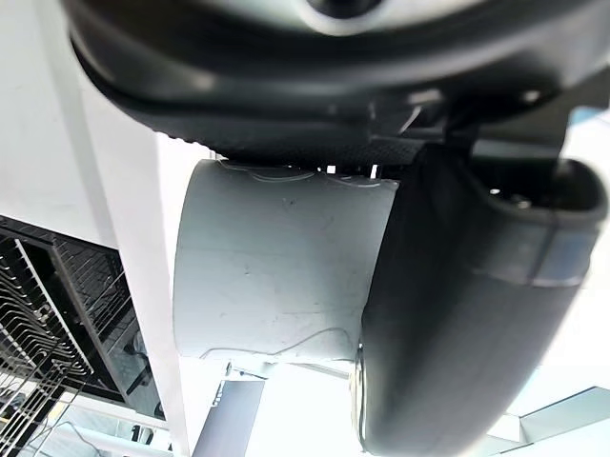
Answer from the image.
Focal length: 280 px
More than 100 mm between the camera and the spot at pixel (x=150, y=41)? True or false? false
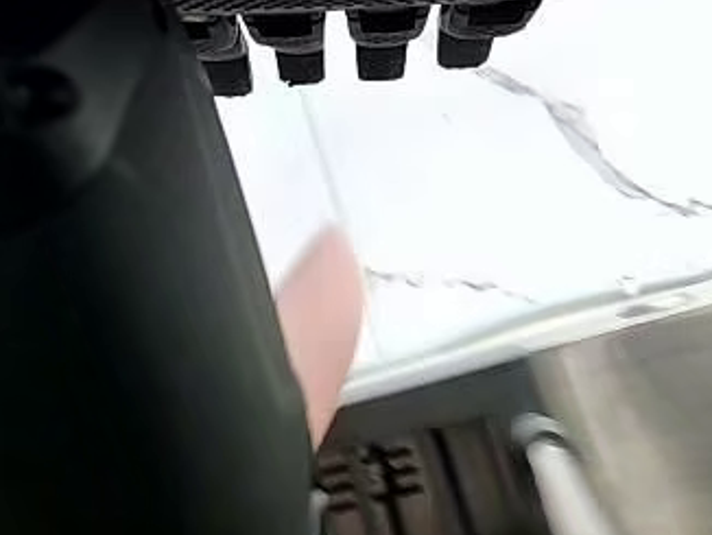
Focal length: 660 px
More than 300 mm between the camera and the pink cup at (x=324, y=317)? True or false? false
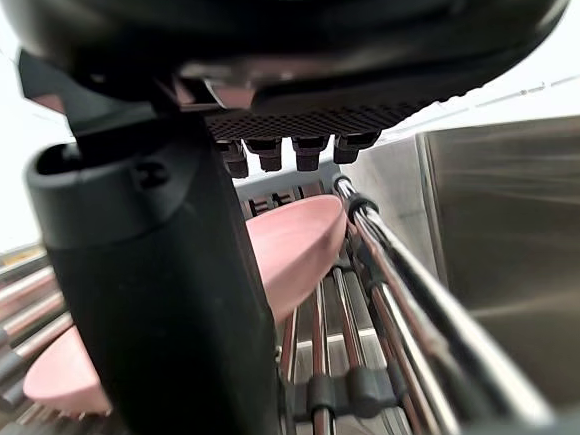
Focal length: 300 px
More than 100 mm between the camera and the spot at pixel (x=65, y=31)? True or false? false
